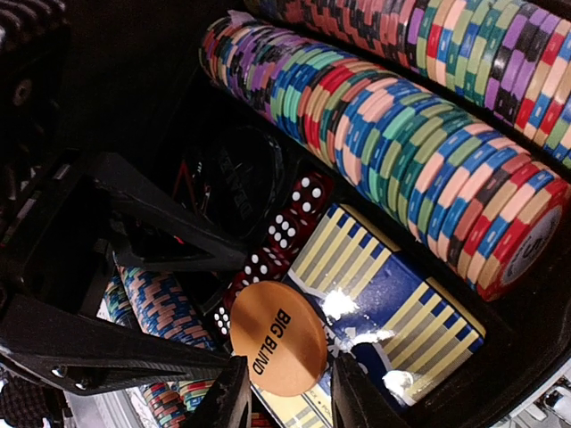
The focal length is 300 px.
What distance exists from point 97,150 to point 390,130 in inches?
7.29

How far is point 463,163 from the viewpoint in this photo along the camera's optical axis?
63 millimetres

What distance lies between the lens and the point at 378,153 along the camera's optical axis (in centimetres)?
7.8

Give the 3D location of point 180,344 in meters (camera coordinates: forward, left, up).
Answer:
(0.090, 0.035, -0.044)

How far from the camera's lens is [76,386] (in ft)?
0.299

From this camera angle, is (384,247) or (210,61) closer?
(384,247)

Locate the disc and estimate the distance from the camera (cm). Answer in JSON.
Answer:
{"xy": [279, 339], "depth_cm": 10.8}

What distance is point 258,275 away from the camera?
5.13 inches

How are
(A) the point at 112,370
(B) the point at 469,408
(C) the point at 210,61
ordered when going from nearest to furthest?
(B) the point at 469,408 < (A) the point at 112,370 < (C) the point at 210,61

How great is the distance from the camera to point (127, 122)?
172 mm

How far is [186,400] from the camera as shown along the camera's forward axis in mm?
126

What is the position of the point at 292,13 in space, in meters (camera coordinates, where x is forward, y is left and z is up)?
(0.111, -0.002, 0.084)

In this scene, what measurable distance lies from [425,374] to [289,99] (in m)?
0.098

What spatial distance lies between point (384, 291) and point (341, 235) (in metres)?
0.023

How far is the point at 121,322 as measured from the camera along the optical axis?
0.178 metres

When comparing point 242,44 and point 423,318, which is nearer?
point 423,318

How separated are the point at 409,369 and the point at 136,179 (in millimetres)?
124

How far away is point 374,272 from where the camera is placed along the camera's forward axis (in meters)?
0.089
